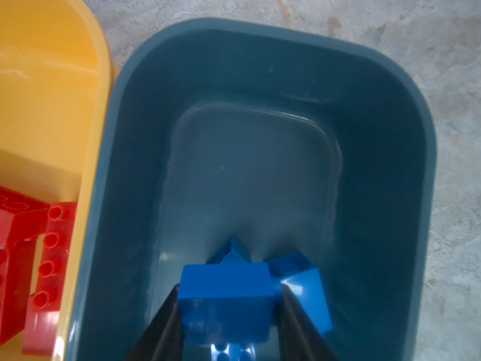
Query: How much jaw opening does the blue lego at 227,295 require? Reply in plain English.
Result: About 3.8 cm across.
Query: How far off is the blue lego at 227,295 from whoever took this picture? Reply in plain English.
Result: The camera is 8.0 cm from the blue lego at 227,295.
